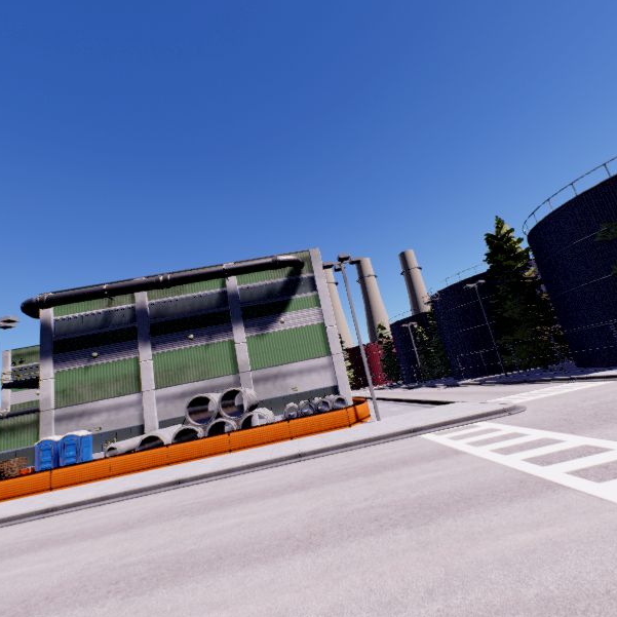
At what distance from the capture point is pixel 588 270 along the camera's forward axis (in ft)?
78.6

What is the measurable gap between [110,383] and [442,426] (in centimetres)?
2576

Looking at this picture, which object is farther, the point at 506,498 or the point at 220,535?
the point at 220,535

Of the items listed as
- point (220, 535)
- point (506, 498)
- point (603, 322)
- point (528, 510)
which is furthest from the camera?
point (603, 322)

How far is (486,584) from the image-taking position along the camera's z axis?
4081 mm

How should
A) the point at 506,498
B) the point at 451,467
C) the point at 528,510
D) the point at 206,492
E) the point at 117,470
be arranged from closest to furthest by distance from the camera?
the point at 528,510 → the point at 506,498 → the point at 451,467 → the point at 206,492 → the point at 117,470

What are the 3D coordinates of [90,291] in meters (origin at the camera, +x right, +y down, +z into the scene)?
(-18.18, -1.43, 27.25)

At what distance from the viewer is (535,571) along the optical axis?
163 inches

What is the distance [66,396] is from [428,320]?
2022 inches

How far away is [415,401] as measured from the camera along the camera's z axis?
2726 cm

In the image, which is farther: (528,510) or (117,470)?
(117,470)

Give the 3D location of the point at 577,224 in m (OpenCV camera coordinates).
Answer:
(19.68, -6.14, 24.25)

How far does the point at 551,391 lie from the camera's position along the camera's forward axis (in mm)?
18497

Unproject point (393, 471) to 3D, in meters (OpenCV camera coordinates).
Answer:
(2.45, 4.72, 9.49)

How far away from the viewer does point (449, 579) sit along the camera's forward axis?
4.31m

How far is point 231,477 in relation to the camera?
12.9 meters

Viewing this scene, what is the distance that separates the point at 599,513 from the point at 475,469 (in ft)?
10.7

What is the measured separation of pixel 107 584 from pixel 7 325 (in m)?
20.4

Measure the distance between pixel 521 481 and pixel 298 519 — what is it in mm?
4854

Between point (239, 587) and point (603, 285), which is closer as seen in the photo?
point (239, 587)

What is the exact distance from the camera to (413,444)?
1249 cm

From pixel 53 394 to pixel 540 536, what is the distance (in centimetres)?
3286

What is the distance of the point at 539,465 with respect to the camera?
7.71 meters
